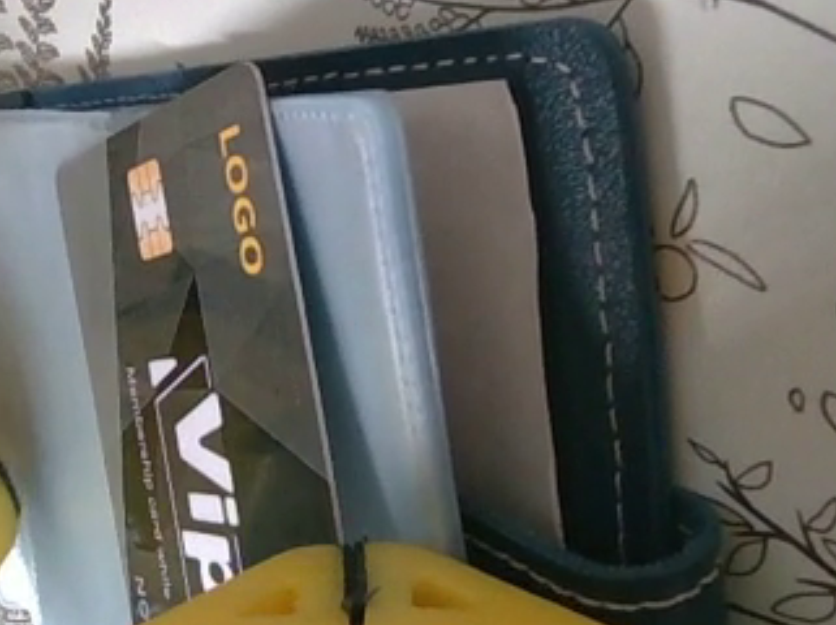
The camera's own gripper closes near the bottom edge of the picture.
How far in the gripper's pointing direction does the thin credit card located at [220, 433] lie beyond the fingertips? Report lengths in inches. 0.7 inches.
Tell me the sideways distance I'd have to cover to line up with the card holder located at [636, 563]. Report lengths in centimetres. 2.4 centimetres to the right.
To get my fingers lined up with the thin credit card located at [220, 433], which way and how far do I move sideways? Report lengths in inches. 0.5 inches to the left.
